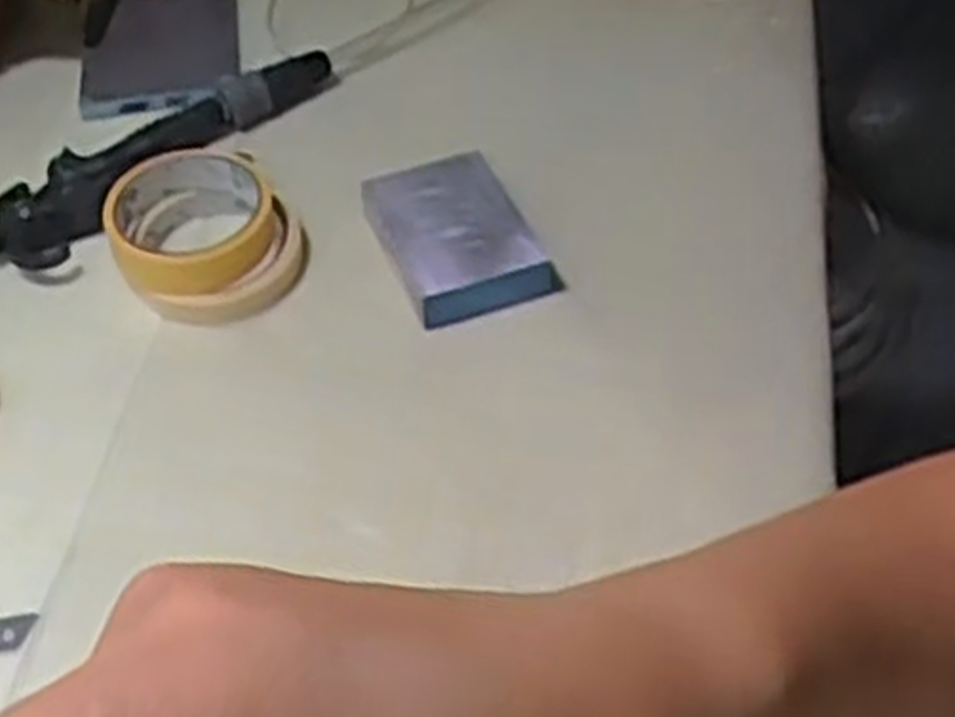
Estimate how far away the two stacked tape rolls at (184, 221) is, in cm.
72.8
